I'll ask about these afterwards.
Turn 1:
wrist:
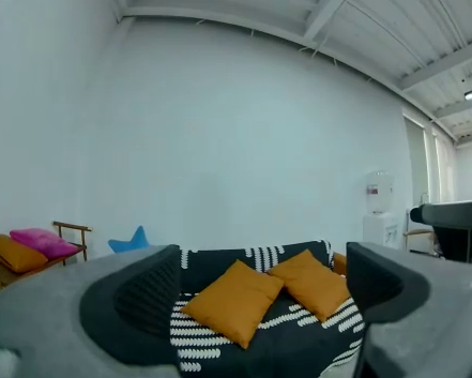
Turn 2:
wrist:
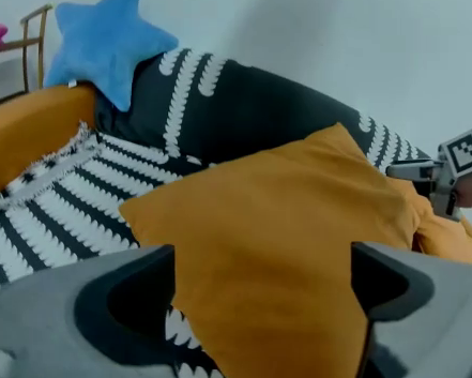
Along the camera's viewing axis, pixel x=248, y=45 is 33.9 cm out.
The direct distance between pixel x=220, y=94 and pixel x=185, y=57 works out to 14.6 cm.
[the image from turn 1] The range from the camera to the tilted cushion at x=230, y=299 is 78.5 cm.
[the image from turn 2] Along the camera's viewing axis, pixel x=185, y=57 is 35.1 cm out.
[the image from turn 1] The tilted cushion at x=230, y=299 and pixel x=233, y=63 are 172.5 cm apart.
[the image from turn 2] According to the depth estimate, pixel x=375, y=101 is 33.9 cm from the camera.
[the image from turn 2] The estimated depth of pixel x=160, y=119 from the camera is 41.9 cm.
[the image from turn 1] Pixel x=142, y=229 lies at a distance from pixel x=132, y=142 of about 61.0 cm.
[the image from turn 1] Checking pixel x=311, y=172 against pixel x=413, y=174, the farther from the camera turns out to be pixel x=413, y=174.
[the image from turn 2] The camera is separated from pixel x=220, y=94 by 37.9 cm.
